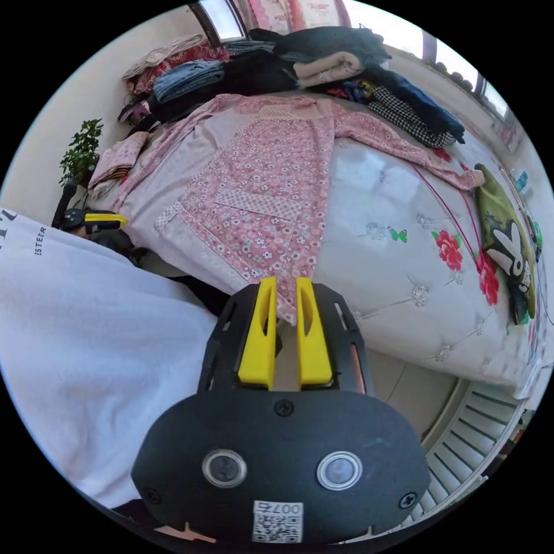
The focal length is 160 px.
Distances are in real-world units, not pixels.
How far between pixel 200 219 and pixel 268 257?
0.143 meters

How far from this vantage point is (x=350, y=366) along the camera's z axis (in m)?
0.060

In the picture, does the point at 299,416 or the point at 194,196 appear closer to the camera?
the point at 299,416

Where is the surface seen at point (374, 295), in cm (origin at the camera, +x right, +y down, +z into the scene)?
(12.6, 1.7, 19.0)

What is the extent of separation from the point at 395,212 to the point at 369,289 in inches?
5.66

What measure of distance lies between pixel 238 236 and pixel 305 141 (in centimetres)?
24.7

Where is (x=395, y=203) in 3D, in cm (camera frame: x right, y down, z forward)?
(19.8, -13.3, 21.2)

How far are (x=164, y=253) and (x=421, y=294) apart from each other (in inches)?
17.35

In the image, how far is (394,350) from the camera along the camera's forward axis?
18.9 centimetres

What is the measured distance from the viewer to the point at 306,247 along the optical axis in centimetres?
21.2

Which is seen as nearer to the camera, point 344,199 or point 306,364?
point 306,364

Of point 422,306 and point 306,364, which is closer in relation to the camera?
point 306,364

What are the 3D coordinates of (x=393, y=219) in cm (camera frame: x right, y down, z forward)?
(18.3, -9.9, 20.8)

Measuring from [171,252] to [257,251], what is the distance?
0.172m

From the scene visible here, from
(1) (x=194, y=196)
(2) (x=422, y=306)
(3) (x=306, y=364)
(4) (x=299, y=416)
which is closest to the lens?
(4) (x=299, y=416)

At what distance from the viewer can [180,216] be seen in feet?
0.837

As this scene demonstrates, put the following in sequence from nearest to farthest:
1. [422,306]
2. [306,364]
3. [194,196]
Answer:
[306,364], [422,306], [194,196]

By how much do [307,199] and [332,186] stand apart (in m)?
0.054

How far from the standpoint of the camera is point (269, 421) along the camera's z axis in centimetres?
4.0

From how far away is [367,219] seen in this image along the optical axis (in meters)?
0.213

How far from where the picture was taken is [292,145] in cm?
25.6

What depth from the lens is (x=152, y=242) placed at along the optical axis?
0.272 m

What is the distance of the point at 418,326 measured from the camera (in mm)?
173
